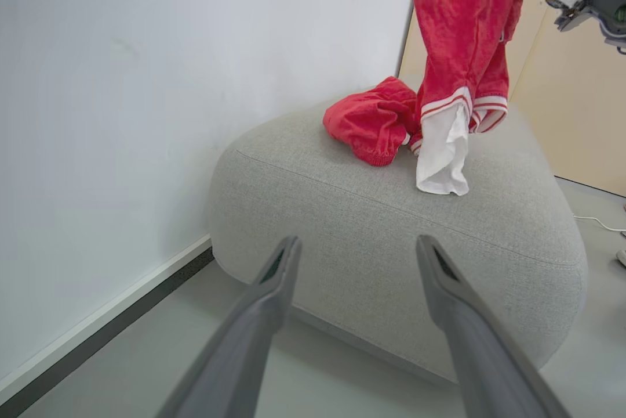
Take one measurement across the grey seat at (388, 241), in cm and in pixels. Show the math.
True size ≈ 54.8 cm
Edge pixels: (210, 236), (584, 248)
Size in pixels = √((584 − 210)² + (248 − 236)²) = 374 px
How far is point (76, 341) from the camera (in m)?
0.402
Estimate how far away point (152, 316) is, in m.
0.518
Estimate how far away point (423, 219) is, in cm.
34.4
